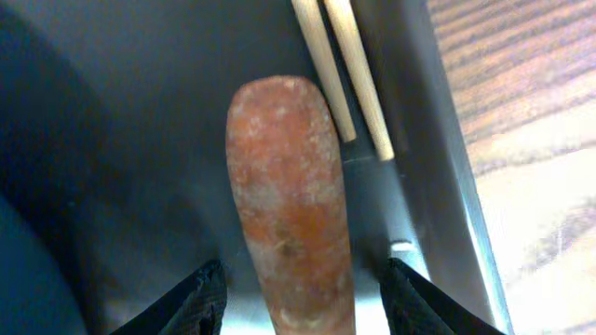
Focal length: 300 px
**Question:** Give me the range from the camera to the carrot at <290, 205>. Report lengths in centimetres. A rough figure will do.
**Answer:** 6 centimetres

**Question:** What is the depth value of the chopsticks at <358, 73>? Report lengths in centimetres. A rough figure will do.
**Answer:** 8 centimetres

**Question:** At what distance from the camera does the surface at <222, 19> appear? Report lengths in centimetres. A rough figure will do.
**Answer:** 8 centimetres

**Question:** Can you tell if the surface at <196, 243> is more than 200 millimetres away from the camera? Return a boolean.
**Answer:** false

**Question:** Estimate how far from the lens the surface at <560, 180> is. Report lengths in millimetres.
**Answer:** 96 millimetres

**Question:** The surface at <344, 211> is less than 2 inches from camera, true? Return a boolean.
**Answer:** false

